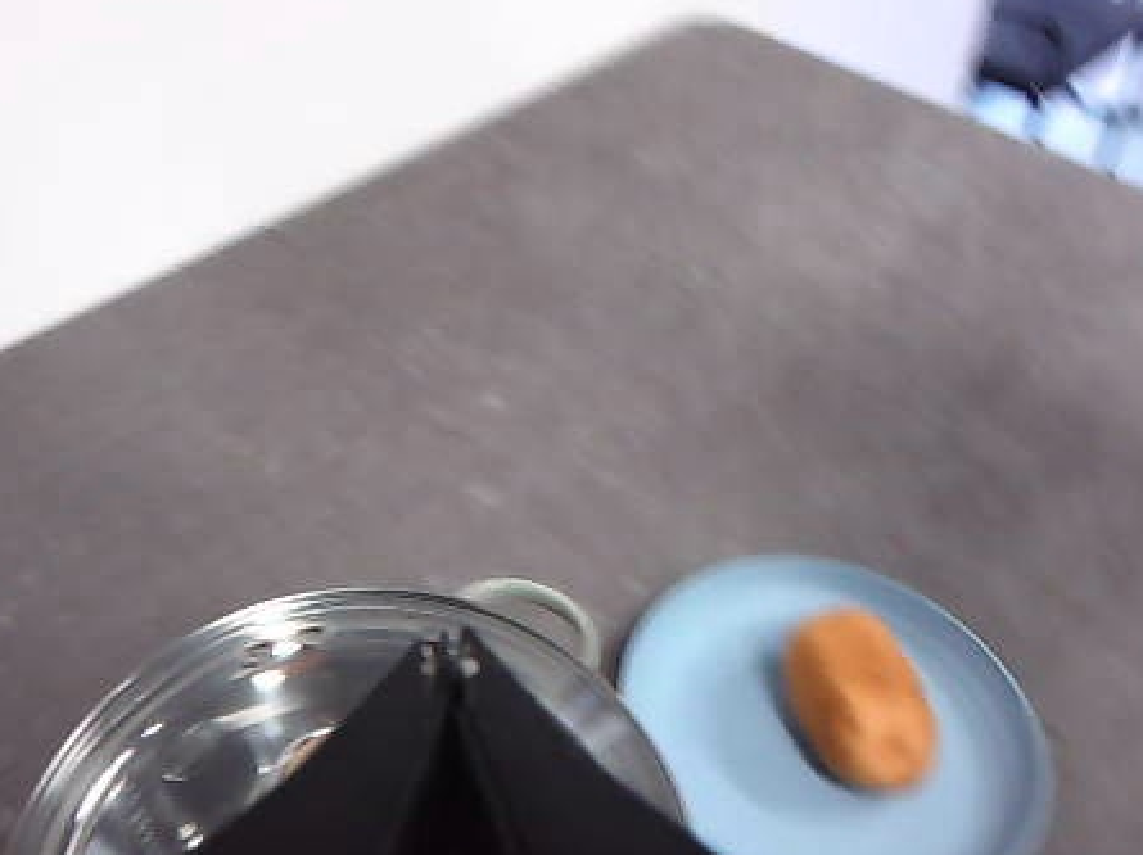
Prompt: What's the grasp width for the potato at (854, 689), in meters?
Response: Approx. 0.059m

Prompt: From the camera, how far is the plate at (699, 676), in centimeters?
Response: Approx. 61.2cm

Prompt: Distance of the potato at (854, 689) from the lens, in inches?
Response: Approx. 21.4in

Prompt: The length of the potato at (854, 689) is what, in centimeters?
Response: Approx. 8.8cm

